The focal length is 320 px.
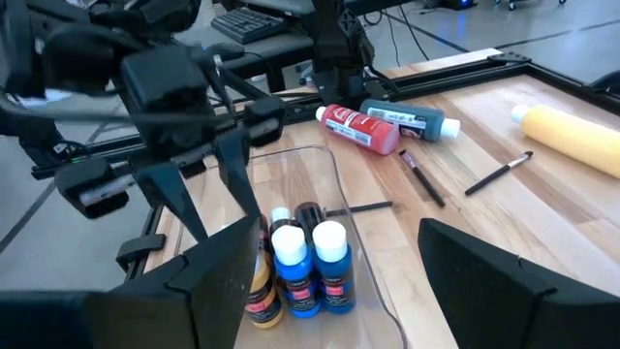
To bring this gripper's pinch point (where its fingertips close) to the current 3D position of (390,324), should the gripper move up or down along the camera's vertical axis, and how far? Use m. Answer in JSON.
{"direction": "down", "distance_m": 0.119}

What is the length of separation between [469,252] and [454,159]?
1.402 ft

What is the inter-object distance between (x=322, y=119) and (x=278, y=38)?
1.581 feet

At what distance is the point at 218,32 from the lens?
43.45 inches

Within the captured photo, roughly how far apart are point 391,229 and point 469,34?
3851 mm

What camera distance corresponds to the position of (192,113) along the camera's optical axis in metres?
0.237

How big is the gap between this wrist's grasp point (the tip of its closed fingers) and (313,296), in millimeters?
195

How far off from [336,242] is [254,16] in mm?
1035

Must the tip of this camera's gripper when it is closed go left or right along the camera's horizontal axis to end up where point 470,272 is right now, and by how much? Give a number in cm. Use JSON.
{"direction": "right", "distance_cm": 2.9}

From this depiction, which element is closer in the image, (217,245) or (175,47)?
(217,245)

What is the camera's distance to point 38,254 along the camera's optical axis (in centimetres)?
169.1

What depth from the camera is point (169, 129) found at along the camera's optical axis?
23.6cm

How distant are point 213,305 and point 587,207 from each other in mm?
449

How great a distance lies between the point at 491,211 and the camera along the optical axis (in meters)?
0.377

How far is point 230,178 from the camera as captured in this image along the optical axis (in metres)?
0.244

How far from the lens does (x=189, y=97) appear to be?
22.5cm

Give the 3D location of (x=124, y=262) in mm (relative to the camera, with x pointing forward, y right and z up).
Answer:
(406, -242, -112)

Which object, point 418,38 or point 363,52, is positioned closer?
point 363,52

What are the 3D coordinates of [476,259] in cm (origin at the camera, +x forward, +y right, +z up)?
(7.6, 4.0, -2.0)

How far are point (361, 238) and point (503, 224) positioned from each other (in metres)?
0.163

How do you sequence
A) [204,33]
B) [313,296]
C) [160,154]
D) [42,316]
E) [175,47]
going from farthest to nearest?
1. [204,33]
2. [313,296]
3. [160,154]
4. [175,47]
5. [42,316]

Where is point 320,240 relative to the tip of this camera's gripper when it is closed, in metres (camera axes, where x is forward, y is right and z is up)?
(0.140, -0.003, -0.033)

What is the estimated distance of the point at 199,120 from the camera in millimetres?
241

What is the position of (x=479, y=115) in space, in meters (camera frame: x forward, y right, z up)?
(0.550, 0.297, 0.105)

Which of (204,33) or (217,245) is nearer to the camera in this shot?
(217,245)

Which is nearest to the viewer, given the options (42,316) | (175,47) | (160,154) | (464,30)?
(42,316)

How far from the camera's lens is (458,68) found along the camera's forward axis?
2.230 feet
